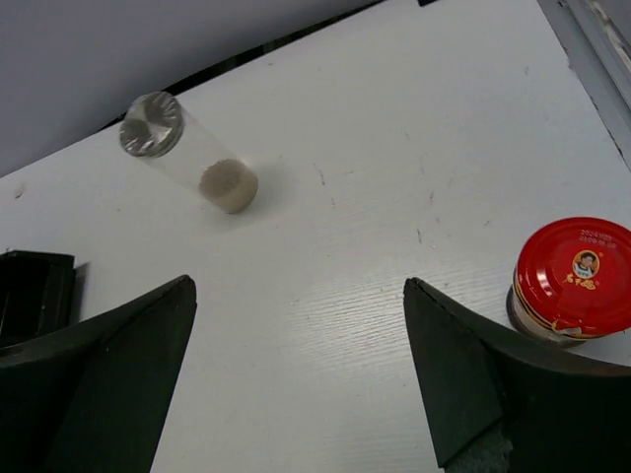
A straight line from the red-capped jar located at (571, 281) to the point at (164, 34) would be 22.9 in long.
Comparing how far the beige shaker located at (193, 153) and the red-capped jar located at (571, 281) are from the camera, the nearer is the red-capped jar.
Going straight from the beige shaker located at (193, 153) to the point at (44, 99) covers 16.0 in.
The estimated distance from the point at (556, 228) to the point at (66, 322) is 22.5 in.
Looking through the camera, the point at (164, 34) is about 21.4 in away.
